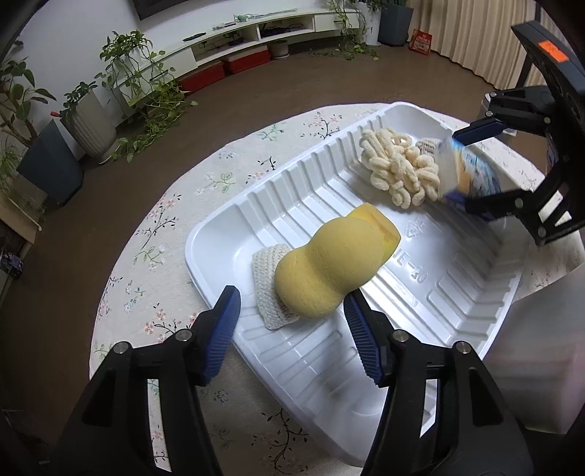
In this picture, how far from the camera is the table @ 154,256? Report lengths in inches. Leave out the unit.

6.8

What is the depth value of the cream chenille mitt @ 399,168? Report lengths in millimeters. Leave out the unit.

151

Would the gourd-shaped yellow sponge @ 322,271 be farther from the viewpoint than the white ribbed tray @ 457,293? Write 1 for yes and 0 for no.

0

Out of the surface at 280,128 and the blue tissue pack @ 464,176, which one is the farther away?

surface at 280,128

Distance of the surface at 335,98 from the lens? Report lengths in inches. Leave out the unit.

41.3

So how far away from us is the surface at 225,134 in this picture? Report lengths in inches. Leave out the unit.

38.6

